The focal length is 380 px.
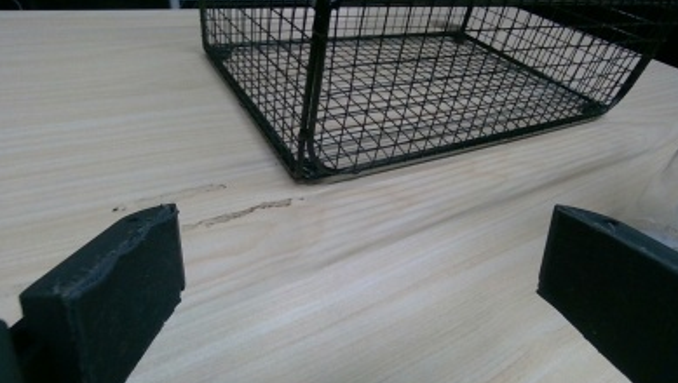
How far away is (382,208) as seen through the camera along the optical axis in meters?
0.222

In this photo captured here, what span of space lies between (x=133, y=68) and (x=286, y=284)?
25.0 cm

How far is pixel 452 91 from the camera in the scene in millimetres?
357

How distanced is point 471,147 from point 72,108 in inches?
11.21

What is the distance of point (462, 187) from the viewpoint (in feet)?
0.812

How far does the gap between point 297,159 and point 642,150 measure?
30.0cm

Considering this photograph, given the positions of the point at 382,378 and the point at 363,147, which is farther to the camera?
the point at 363,147

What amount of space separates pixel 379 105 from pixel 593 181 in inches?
6.59

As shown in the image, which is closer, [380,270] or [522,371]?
[522,371]

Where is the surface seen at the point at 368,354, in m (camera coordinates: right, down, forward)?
(0.012, 0.066, 0.152)

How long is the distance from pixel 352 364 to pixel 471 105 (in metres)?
0.265

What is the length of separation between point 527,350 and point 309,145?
14.2 cm

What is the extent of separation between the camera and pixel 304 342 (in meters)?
0.152

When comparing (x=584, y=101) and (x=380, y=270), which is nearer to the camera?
(x=380, y=270)

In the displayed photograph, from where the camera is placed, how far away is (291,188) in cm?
22.3

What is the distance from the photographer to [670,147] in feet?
1.102

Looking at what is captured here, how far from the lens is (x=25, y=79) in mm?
277

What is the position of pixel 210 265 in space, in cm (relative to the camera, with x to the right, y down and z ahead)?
(-6.0, 3.4, 17.4)

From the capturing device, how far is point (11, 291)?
15.0 centimetres

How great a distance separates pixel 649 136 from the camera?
0.347 m

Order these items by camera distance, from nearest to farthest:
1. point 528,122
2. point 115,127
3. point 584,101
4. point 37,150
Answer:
point 37,150 → point 115,127 → point 528,122 → point 584,101

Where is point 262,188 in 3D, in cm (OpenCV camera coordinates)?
(-4.5, -0.2, 21.9)

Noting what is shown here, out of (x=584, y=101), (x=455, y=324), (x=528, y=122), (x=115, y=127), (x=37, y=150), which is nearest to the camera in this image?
(x=455, y=324)
